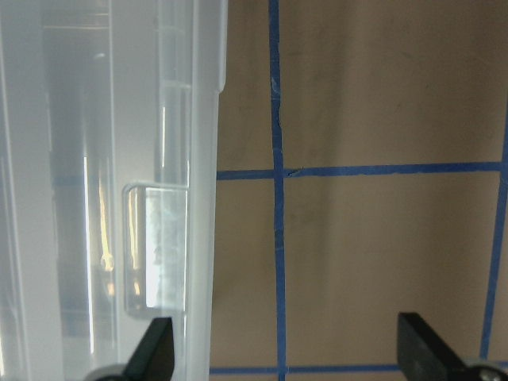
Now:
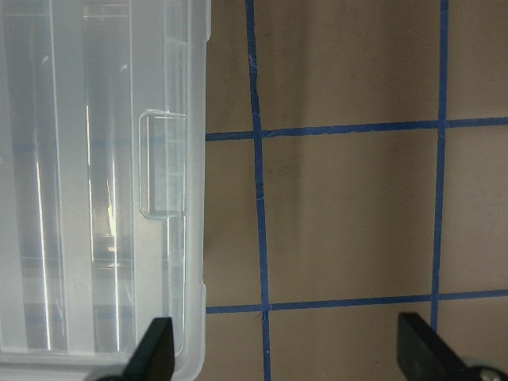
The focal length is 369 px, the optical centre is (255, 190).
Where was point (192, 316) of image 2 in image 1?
out of view
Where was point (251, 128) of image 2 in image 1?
[271, 167]
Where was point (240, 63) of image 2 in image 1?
[260, 87]
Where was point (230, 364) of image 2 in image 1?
out of view
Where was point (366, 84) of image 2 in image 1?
[414, 116]
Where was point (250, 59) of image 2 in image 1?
[272, 84]
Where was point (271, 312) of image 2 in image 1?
[288, 376]
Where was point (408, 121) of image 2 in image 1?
[464, 162]
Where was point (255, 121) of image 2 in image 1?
[276, 158]
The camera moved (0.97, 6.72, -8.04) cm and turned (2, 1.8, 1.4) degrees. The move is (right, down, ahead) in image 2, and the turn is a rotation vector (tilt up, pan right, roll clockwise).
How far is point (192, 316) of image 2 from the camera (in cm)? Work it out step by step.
In image 1: out of view, so can't triangulate
Estimated depth ≈ 33.2 cm
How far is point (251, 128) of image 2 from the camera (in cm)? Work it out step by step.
In image 1: (271, 167)
Lens distortion: small
With the camera's turn undone = (271, 167) rotated by (-2, -1.8, -1.4) degrees = (259, 180)
Parallax in y = 180 - 128 = 52 px
Pixels from centre = 180 - 190 = -10 px
Depth = (focal length · move down - pixels from centre · move ahead) / parallax = (369 · 6.72 - (-10) · (-8.04)) / 52 = (2479.68 - 80.4) / 52 = 2399.28 / 52 = 46.1 cm
